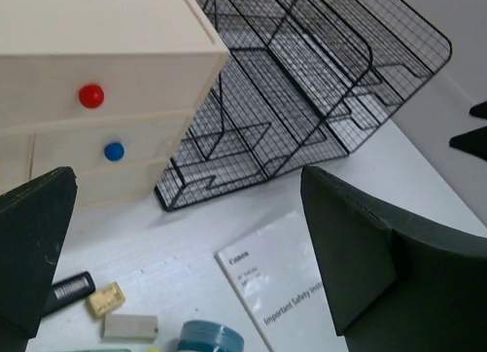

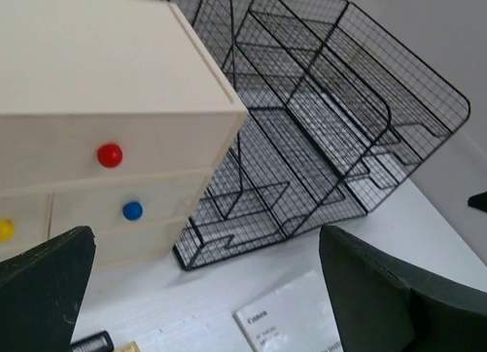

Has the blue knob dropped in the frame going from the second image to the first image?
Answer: No.
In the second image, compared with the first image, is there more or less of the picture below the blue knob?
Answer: Less.
